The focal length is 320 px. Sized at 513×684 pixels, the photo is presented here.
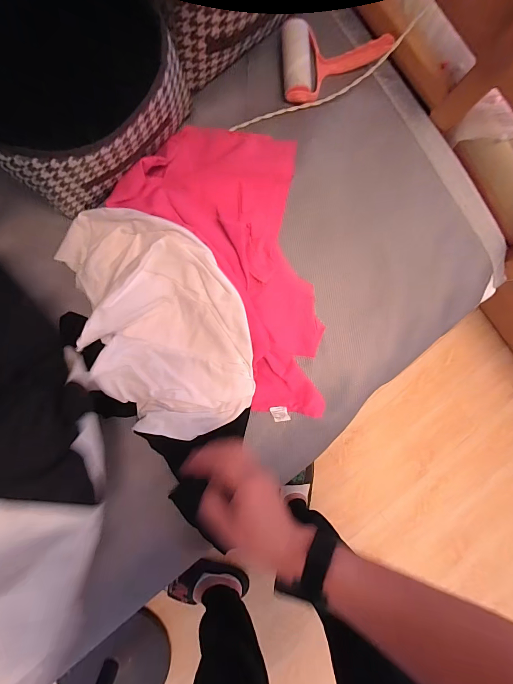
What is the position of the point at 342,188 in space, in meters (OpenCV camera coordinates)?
(0.150, -0.270, 0.568)

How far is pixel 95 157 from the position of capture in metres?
0.404

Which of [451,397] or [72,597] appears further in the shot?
[451,397]

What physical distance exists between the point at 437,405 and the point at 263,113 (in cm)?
90.7

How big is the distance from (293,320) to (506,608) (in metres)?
1.225

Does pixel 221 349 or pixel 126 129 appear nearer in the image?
pixel 126 129

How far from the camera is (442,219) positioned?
579 millimetres

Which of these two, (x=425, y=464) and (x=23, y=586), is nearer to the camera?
(x=23, y=586)

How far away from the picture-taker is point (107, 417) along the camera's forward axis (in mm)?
562

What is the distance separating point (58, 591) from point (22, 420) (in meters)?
0.176

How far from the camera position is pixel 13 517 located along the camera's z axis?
32.6 cm

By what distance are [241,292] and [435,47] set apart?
0.489 meters

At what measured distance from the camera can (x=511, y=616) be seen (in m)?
1.031

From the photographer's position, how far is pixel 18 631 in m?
0.274

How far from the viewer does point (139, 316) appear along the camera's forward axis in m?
0.533

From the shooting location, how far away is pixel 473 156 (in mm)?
577

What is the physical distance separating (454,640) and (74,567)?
365 mm

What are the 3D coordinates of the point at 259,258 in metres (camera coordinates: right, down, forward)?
(0.006, -0.139, 0.540)

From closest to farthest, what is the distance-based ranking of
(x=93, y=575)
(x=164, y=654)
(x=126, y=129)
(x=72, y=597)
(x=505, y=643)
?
(x=505, y=643) → (x=72, y=597) → (x=126, y=129) → (x=93, y=575) → (x=164, y=654)

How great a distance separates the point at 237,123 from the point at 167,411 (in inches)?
19.87

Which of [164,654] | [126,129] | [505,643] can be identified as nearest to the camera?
[505,643]

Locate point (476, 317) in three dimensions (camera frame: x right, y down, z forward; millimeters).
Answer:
(668, -74, 981)

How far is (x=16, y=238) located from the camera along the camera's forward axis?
51.9 centimetres
